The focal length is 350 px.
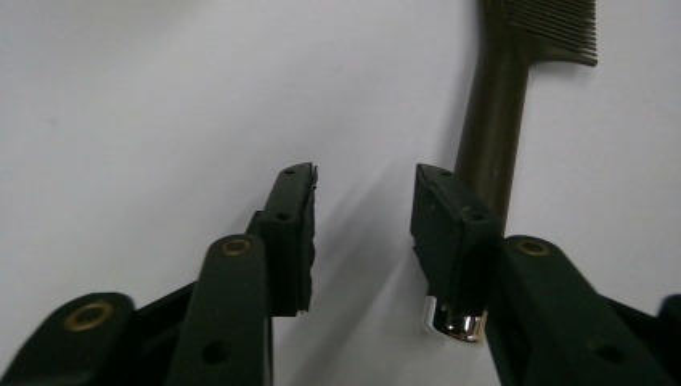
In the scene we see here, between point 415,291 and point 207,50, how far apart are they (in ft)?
0.396

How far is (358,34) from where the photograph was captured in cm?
14.3

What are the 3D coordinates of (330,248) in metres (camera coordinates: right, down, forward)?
(-0.004, 0.019, 0.118)

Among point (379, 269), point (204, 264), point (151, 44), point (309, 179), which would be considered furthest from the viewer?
point (151, 44)

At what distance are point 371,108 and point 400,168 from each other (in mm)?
26

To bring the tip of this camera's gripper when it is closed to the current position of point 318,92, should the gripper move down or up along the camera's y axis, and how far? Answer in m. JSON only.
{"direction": "up", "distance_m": 0.041}

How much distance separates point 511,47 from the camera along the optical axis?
13.0 cm

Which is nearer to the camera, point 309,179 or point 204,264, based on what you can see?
point 204,264

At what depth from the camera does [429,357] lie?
0.110 m

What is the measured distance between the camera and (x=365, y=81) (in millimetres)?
137

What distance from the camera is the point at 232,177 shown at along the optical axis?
12.4cm

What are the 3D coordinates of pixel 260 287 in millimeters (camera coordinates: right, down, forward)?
(-14, 16, 61)

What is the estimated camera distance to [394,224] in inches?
4.77

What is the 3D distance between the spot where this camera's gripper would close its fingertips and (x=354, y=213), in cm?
1.3

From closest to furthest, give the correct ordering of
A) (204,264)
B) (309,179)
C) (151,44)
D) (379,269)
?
1. (204,264)
2. (309,179)
3. (379,269)
4. (151,44)

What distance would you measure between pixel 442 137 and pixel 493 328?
0.256ft

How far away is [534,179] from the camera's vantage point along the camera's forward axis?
127 mm

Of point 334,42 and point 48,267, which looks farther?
point 334,42

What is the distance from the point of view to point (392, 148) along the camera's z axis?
0.129 m

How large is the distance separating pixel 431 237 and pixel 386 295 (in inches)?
1.48

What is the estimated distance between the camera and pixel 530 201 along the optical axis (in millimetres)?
125

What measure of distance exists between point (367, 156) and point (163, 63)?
0.290ft

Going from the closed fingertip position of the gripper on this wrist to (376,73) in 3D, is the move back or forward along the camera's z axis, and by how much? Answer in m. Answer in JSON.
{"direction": "forward", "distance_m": 0.026}

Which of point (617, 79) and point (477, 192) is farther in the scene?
point (617, 79)

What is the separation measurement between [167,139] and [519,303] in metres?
0.123

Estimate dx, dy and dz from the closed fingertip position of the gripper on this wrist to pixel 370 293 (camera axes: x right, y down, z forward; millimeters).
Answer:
(0, 31, 3)

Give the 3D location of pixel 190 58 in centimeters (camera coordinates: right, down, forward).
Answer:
(-6.0, -5.3, 13.7)
